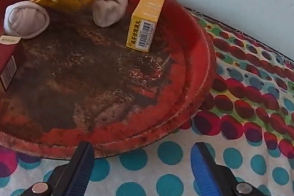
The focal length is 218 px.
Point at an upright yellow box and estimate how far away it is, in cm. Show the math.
Position in the image: (147, 21)
Opposite edges: (131, 16), (156, 23)
Apparent size = √((156 - 131)² + (23 - 16)²) = 26 px
Physical size ≈ 3.0 cm
Distance = focal length × physical size / apparent size = 218 × 3.0 / 26 = 25.2 cm
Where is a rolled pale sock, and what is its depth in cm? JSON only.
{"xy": [26, 19], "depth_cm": 22.4}
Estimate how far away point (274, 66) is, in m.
0.332
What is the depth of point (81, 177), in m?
0.088
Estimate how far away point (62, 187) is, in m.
0.073
